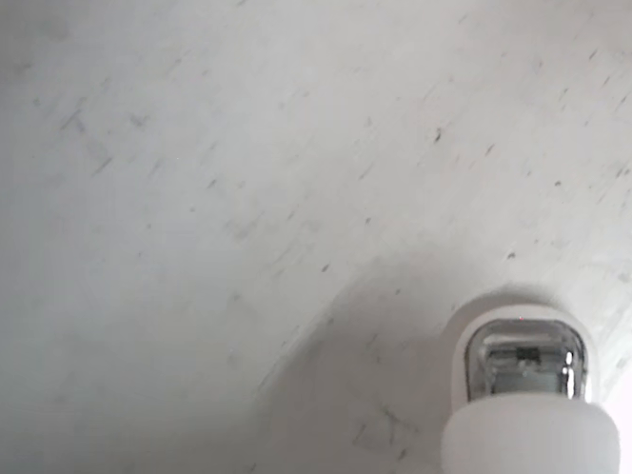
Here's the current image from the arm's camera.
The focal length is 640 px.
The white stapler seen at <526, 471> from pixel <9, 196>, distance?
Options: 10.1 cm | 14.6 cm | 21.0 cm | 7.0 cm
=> 10.1 cm
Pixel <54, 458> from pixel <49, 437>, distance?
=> 0.4 cm
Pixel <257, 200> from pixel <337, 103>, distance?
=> 2.3 cm
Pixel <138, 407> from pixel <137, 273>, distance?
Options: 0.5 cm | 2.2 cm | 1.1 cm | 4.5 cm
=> 2.2 cm
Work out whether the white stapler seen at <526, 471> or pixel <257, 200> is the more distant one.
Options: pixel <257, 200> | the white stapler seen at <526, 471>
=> pixel <257, 200>
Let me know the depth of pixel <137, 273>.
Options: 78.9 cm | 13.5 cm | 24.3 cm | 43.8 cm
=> 13.5 cm
